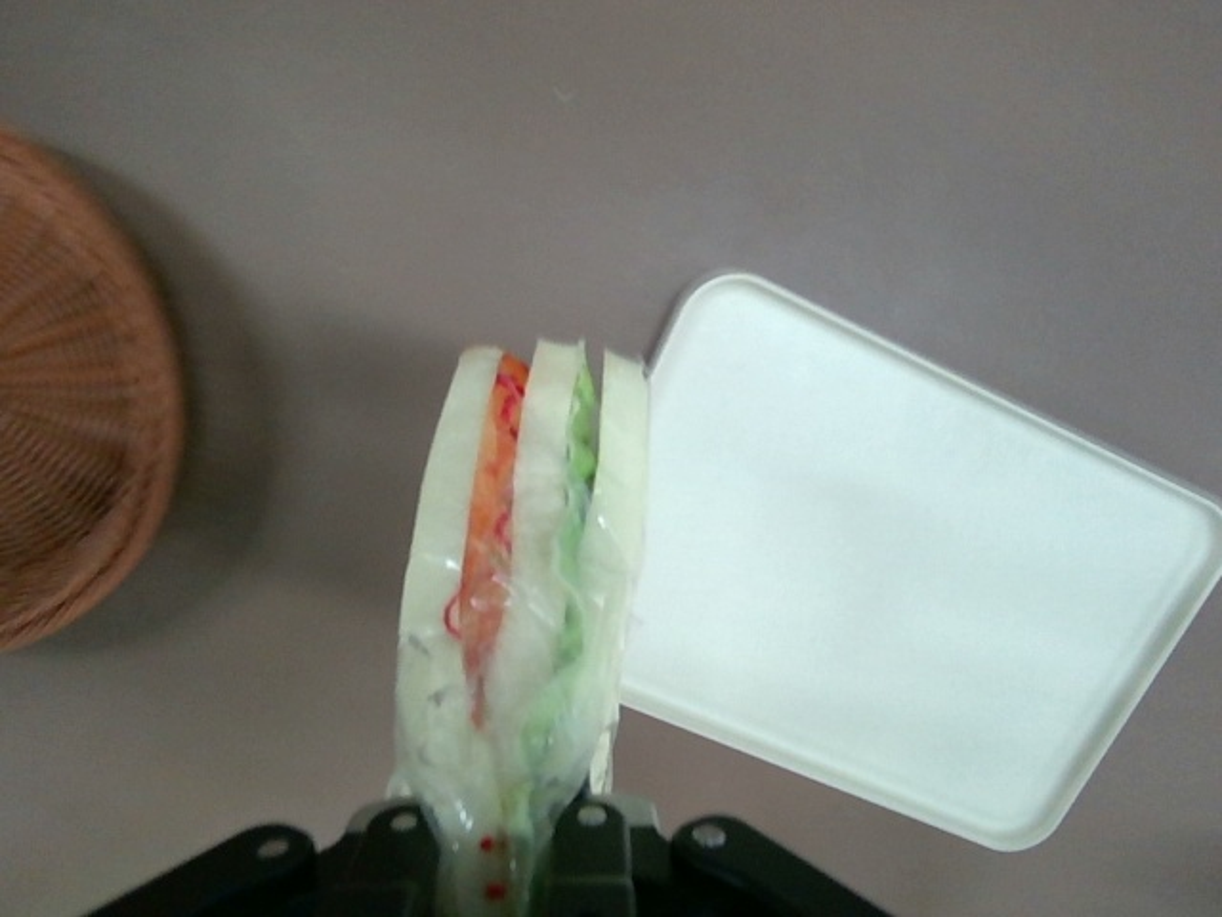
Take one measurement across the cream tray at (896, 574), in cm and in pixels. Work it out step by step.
Actual size ~ 26.9 cm
Edge pixels: (788, 768), (975, 386)
Size in pixels = sqrt((975 - 788)**2 + (768 - 386)**2) = 425 px
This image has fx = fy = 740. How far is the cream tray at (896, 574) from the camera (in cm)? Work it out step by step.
Depth = focal length * actual size / size in pixels = 740 * 26.9 / 425 = 46.8 cm
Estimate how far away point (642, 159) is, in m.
0.405
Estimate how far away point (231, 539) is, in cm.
44.1
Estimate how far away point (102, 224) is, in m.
0.352
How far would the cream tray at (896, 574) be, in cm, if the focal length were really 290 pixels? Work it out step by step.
Depth = focal length * actual size / size in pixels = 290 * 26.9 / 425 = 18.4 cm
